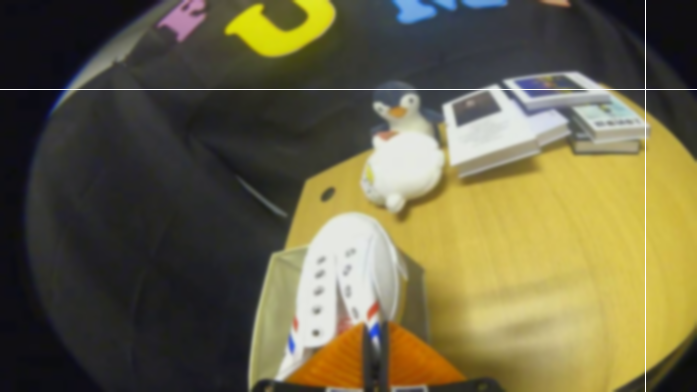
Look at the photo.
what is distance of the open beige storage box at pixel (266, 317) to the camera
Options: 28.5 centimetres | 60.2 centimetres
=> 28.5 centimetres
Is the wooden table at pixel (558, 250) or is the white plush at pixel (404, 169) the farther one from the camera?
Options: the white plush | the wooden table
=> the white plush
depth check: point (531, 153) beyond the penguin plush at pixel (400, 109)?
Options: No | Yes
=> No
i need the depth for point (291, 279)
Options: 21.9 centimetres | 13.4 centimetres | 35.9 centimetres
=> 35.9 centimetres
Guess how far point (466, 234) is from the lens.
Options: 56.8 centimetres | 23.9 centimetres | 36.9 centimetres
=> 36.9 centimetres
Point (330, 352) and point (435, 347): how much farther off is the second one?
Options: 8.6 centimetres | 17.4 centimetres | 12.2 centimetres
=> 17.4 centimetres
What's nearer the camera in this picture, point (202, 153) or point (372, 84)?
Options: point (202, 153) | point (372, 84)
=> point (372, 84)
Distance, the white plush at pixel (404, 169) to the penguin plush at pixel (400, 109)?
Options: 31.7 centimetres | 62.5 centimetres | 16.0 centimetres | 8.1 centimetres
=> 16.0 centimetres
